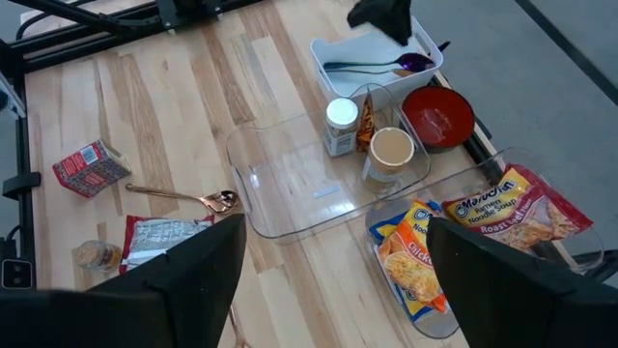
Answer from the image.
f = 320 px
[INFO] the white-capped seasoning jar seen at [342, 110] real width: 1.9 in.
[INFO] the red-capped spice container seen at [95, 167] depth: 19.2 in.
